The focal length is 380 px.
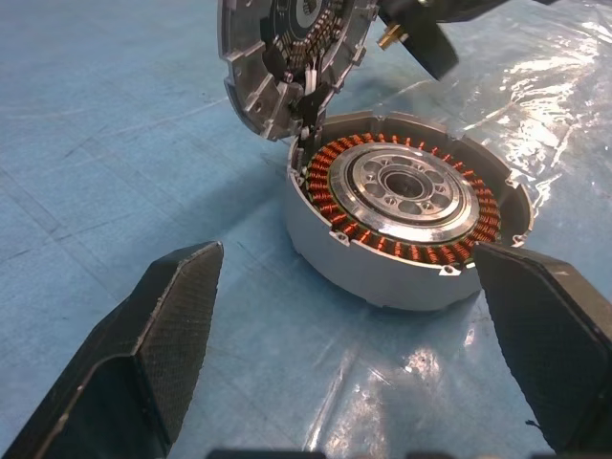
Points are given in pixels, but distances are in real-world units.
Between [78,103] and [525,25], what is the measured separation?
1.453 ft

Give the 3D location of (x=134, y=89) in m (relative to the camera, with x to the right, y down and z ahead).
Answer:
(-0.104, -0.085, 0.225)

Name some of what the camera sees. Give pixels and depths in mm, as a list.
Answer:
- motor housing (407, 219): 135 mm

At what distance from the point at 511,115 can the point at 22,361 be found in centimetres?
30.0

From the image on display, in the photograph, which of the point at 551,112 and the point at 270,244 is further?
the point at 551,112

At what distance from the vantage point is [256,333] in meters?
0.129

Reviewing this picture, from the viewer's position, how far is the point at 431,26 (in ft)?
0.711

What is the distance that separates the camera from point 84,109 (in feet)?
0.666

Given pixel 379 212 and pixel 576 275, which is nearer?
pixel 576 275

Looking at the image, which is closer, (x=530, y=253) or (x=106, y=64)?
(x=530, y=253)

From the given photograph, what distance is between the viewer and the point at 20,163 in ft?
0.547

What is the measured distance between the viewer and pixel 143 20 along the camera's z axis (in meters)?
0.299

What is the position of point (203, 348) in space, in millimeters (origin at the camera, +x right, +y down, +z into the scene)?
(-25, 28, 90)

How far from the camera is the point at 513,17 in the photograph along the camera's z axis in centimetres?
42.2

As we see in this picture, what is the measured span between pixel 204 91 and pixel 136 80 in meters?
0.043

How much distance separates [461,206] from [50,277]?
15.2 cm

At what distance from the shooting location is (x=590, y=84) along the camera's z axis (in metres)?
0.311

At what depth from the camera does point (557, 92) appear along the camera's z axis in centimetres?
29.6
